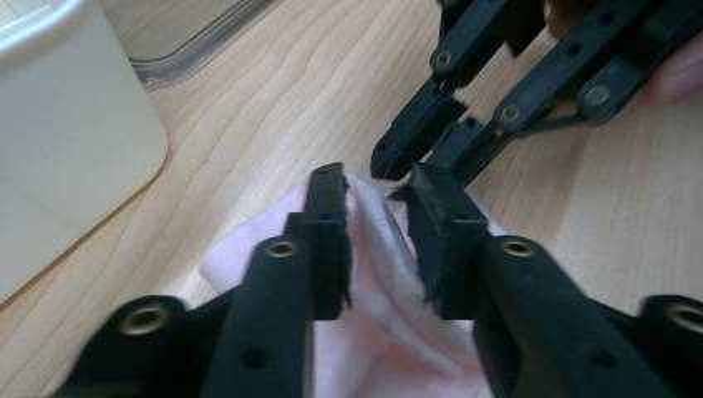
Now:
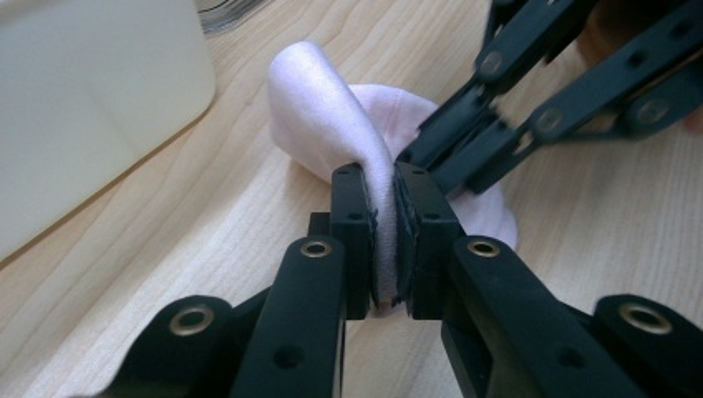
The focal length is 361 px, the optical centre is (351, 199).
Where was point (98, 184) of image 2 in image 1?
[36, 268]
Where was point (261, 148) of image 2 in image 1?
[215, 213]
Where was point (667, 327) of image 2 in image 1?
on the gripper
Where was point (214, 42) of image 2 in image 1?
[170, 92]
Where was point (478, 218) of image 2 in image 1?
hidden
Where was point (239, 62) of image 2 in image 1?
[196, 113]
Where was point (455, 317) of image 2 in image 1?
on the gripper
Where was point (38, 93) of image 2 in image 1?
out of view
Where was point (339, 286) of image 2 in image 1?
on the gripper
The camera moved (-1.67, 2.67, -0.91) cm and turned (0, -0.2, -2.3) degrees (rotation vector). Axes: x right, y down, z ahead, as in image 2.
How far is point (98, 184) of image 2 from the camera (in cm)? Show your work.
In image 1: (36, 268)
Lens distortion: small
With the camera's turn undone = (36, 268) rotated by (0, 0.2, 2.3) degrees = (36, 255)
Parallax in y = 255 − 184 = 71 px
Pixels from centre = 255 − 199 = 56 px
Depth = (focal length × move down − pixels from centre × move ahead) / parallax = (361 × 2.67 − 56 × (-0.91)) / 71 = (963.87 − (-50.96)) / 71 = 1014.83 / 71 = 14.3 cm
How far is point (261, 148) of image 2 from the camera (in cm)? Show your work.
In image 1: (215, 213)
Lens distortion: small
With the camera's turn undone = (215, 213) rotated by (0, 0.2, 2.3) degrees = (216, 208)
Parallax in y = 208 − 148 = 60 px
Pixels from centre = 208 − 199 = 9 px
Depth = (focal length × move down − pixels from centre × move ahead) / parallax = (361 × 2.67 − 9 × (-0.91)) / 60 = (963.87 − (-8.19)) / 60 = 972.06 / 60 = 16.2 cm
